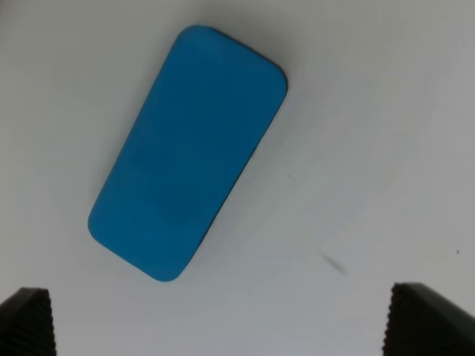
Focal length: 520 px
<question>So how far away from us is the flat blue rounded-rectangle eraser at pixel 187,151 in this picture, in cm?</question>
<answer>about 22.6 centimeters</answer>
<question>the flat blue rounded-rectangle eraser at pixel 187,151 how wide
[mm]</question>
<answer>about 51 millimeters</answer>
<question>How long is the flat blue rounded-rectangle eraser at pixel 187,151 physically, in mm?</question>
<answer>about 112 millimeters</answer>
